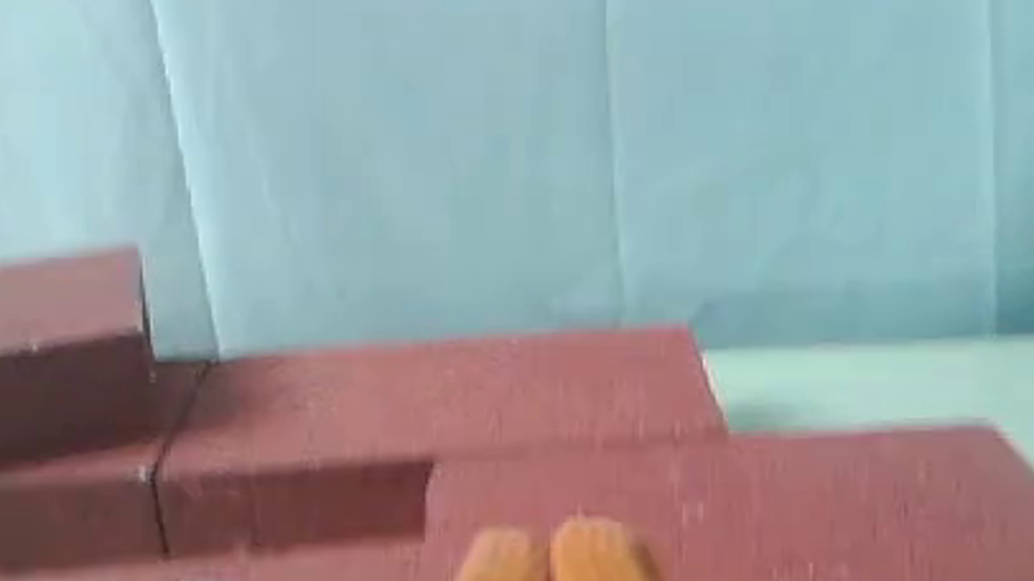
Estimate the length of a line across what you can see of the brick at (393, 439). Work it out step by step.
Actual span ≈ 23.5 cm
Opposite edges: (165, 460), (718, 410)
Span in pixels = √((718 - 165)² + (460 - 410)²) = 555 px
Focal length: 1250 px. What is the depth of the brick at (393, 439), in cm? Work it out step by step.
Depth = focal length × actual span / span in pixels = 1250 × 23.5 / 555 = 52.9 cm
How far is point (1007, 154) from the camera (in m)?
0.71
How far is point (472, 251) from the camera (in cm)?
74.5
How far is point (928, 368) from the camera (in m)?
0.69
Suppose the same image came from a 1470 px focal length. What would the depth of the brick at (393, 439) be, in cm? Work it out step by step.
Depth = focal length × actual span / span in pixels = 1470 × 23.5 / 555 = 62.2 cm
